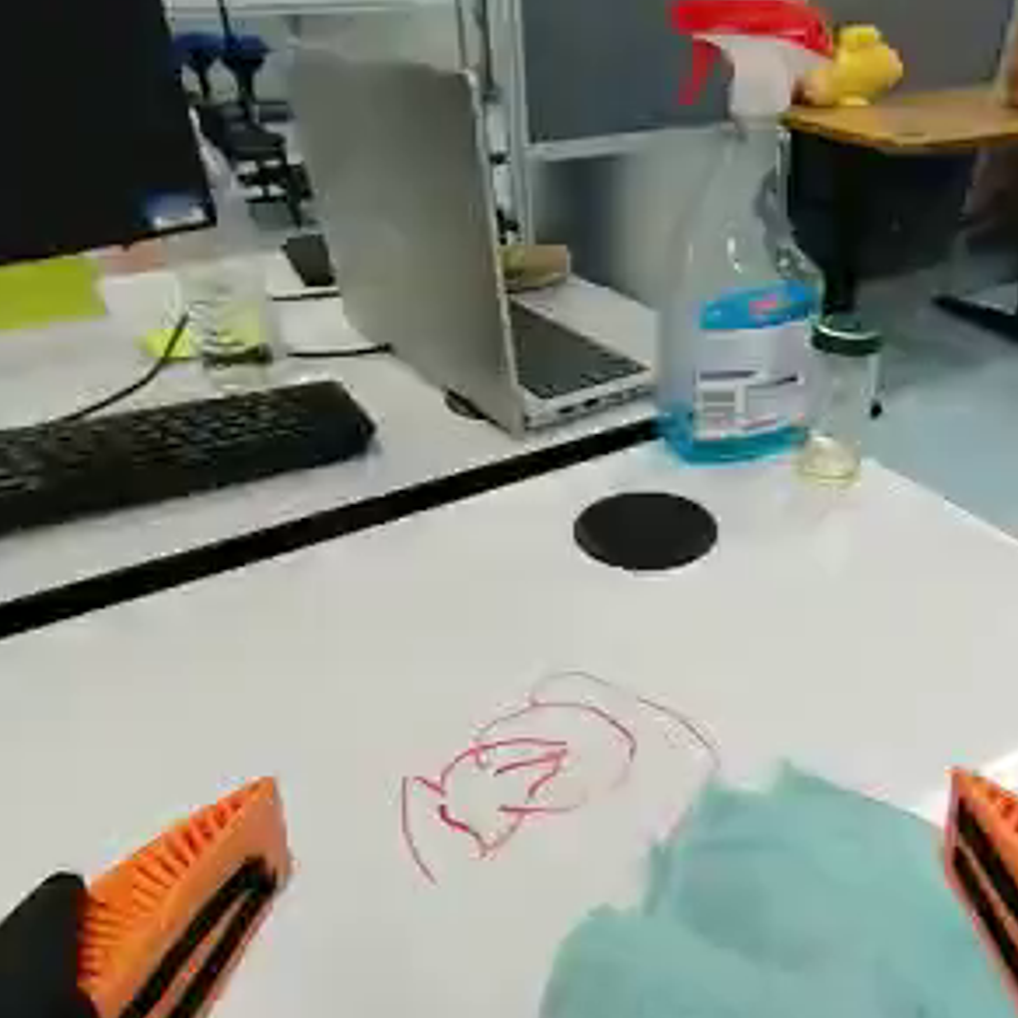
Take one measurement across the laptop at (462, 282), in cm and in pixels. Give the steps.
Physical size ≈ 32.7 cm
Endpoints: (319, 50), (550, 426)
Apparent size = √((550 - 319)² + (426 - 50)²) = 441 px
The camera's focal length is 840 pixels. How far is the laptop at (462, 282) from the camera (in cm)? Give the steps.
Distance from the camera = focal length · physical size / apparent size = 840 · 32.7 / 441 = 62.3 cm
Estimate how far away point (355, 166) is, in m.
0.64
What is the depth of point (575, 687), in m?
0.42
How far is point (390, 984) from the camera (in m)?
0.30
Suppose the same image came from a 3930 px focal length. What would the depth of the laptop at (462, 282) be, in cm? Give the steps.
Distance from the camera = focal length · physical size / apparent size = 3930 · 32.7 / 441 = 291.4 cm
